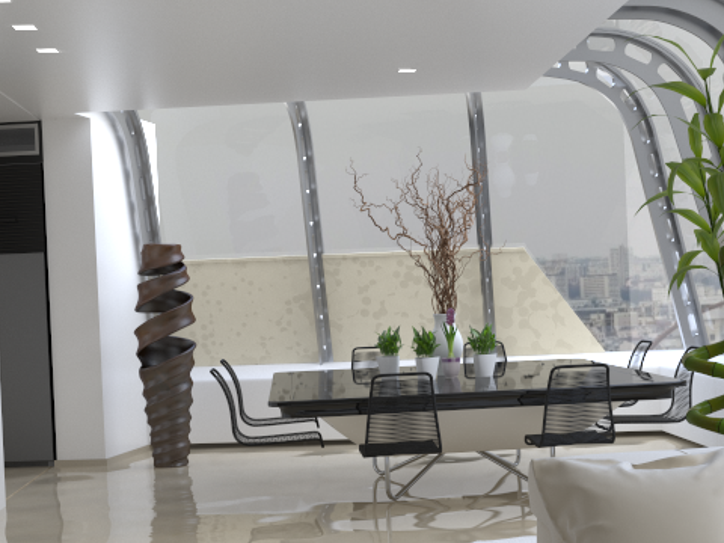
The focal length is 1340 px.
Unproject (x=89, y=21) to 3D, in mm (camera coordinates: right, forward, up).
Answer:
(-1477, 7578, 1363)

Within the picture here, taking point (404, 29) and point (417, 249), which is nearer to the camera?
point (404, 29)

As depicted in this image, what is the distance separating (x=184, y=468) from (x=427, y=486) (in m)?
2.55

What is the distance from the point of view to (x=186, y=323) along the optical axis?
36.3 ft

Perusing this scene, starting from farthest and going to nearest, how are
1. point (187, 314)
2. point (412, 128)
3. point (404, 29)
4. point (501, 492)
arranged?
point (412, 128) → point (187, 314) → point (501, 492) → point (404, 29)

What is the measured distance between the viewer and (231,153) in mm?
12259

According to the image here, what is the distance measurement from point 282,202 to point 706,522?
9.45m

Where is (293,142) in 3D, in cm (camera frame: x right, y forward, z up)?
(-60, 1213, 115)

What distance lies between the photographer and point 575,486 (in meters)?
3.25

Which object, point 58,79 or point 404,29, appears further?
point 58,79

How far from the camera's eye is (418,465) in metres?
10.4

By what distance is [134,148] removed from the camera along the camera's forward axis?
12.4m

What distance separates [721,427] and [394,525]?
6135 mm

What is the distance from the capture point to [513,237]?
12.0 metres

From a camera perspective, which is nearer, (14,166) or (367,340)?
(14,166)

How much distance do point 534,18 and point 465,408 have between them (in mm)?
2294

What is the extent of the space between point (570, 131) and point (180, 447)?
4283mm

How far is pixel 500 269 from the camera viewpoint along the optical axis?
12045 millimetres

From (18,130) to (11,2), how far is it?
17.2ft

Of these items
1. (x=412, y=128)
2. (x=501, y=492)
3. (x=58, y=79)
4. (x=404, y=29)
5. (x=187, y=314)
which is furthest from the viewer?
(x=412, y=128)

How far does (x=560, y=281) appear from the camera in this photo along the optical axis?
12.1 m

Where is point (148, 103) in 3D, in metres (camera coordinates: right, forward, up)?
(-1.65, 10.71, 1.31)

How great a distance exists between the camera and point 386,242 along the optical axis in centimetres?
1224
